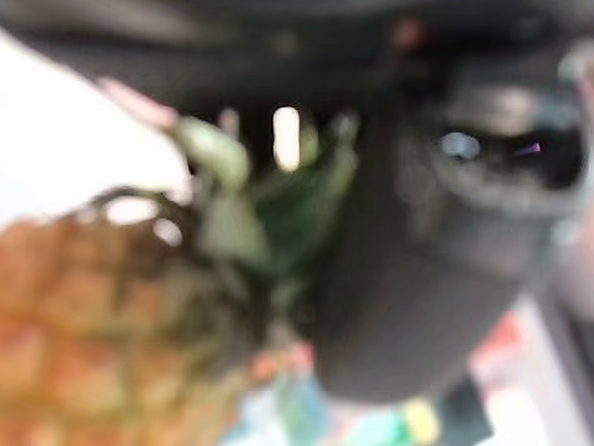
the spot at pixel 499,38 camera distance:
5 cm
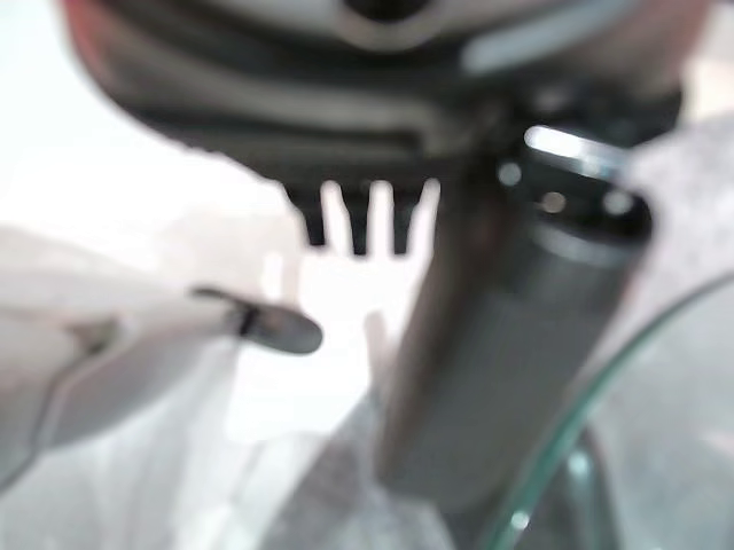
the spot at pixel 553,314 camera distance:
5 cm
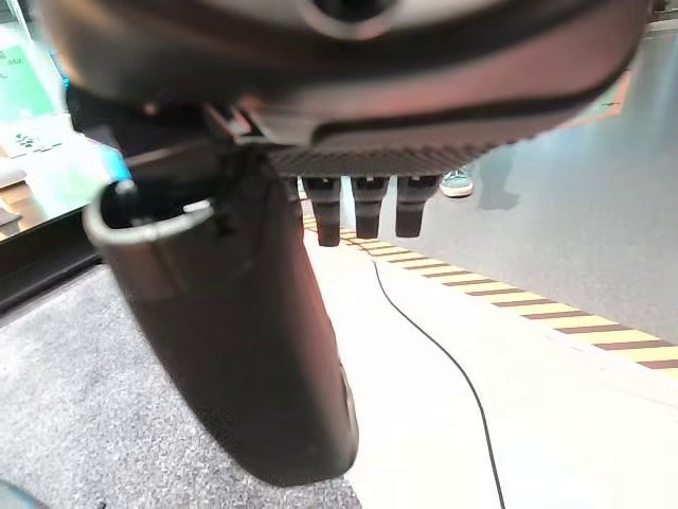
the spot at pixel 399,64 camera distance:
4 cm
